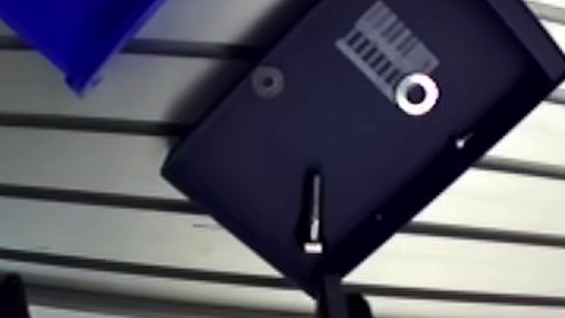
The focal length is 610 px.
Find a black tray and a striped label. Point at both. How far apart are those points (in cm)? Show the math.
Black tray: at (312, 120), depth ≈ 34.3 cm
Striped label: at (378, 46), depth ≈ 32.2 cm
Gap across the image ≈ 5.3 cm
Depth gap = 34.3 - 32.2 = 2.1 cm
Total distance = sqrt(gap across the image^2 + depth gap^2) = sqrt(5.3^2 + 2.1^2) = 5.7 cm
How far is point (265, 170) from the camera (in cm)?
35.8
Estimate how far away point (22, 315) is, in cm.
16.6
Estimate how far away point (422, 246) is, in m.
0.388
